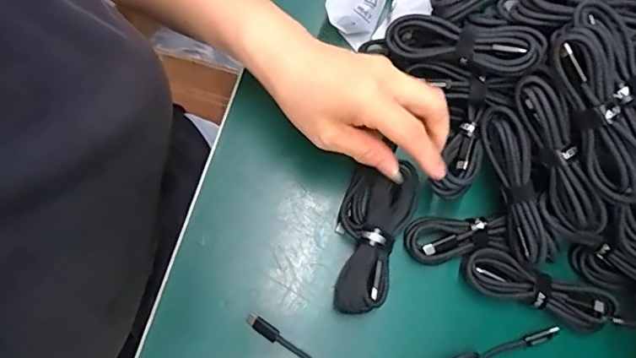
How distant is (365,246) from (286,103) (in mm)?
113

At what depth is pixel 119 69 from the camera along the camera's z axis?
0.283 metres

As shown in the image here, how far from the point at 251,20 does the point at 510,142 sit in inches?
7.84

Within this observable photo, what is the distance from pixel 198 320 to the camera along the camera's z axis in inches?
14.37

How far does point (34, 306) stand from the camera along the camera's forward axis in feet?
0.761

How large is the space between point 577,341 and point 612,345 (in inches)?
1.09

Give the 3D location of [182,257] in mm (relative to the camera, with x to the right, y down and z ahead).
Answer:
(-100, 58, 371)

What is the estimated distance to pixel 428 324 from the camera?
0.374 m

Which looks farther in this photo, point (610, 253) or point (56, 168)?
point (610, 253)

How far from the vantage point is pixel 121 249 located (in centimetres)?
28.9

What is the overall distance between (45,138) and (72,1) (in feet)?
0.249

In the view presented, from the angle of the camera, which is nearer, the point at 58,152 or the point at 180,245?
the point at 58,152

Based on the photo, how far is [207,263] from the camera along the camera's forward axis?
1.215ft

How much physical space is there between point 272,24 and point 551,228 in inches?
9.49

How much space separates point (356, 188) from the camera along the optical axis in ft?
1.267

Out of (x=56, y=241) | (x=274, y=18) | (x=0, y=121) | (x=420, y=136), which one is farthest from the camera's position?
(x=274, y=18)

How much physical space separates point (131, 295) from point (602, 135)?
301 millimetres

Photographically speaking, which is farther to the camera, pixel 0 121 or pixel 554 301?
pixel 554 301

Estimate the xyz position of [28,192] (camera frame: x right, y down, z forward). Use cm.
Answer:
(-13.3, 0.6, 22.9)

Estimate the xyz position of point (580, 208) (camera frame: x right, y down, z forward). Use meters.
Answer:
(0.176, 0.020, 0.337)

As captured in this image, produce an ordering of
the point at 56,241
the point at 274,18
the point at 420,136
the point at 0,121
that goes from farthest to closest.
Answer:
the point at 274,18 → the point at 420,136 → the point at 56,241 → the point at 0,121

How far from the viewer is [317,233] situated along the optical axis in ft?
1.261

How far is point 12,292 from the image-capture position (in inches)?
8.76
